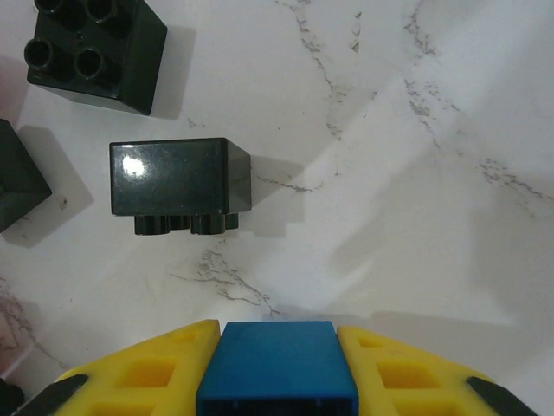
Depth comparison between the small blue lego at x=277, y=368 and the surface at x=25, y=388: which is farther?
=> I'd go with the surface at x=25, y=388.
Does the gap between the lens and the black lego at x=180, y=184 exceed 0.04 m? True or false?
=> True
